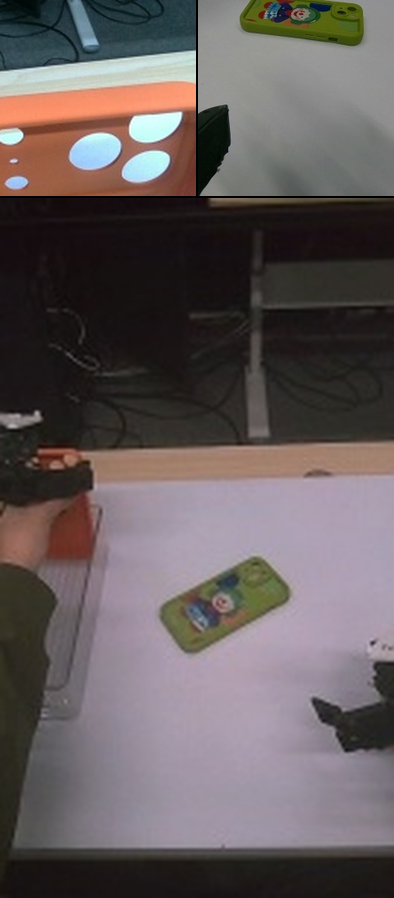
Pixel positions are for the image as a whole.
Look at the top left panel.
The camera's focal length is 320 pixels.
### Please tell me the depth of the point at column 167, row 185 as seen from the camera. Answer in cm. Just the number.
11.2

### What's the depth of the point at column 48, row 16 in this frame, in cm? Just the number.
154.2

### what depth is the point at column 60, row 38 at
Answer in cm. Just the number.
143.9

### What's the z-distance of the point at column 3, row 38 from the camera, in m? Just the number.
1.408

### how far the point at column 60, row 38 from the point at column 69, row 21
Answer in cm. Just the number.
13.7

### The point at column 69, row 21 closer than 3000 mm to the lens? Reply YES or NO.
YES

